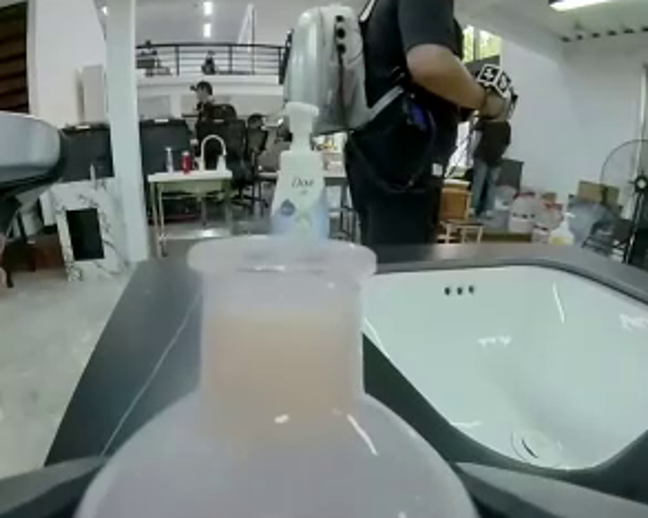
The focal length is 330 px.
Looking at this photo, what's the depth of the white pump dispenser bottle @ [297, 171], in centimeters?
36.1 centimeters.
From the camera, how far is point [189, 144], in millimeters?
3031 millimeters.
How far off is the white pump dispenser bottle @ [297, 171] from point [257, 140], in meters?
3.710 meters.
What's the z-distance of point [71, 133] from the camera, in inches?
101.0 inches.
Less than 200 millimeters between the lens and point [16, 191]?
Yes.
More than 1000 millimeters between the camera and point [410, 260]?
No.
